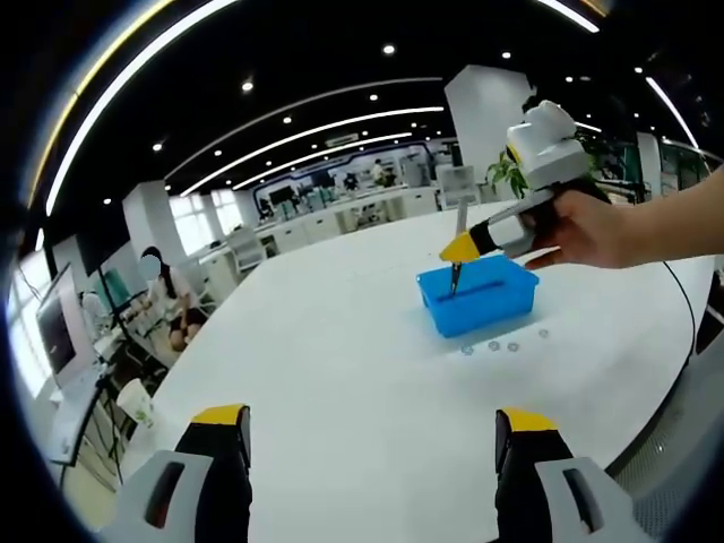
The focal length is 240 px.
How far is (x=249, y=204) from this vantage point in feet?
16.430

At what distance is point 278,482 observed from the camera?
0.169m

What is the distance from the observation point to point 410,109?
356.2 cm

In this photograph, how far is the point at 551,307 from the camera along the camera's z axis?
300 mm

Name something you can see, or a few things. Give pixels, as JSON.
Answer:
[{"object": "container", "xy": [480, 300]}]

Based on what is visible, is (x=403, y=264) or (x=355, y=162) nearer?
(x=403, y=264)

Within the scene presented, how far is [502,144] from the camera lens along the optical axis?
7.802 feet

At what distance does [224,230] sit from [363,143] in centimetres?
380.4

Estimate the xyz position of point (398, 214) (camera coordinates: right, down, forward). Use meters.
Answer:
(0.291, -1.053, 2.977)

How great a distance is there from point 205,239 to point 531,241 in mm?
5866

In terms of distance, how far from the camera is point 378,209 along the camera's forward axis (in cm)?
420.2

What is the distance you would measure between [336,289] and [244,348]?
0.249 m

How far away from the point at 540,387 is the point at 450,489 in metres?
0.141

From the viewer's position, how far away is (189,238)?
12.552ft

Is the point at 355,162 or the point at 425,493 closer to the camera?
the point at 425,493

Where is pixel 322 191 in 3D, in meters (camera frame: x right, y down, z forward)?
(-1.182, -2.297, 4.858)

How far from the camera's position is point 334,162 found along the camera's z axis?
483.1 cm

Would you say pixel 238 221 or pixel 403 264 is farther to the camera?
pixel 238 221
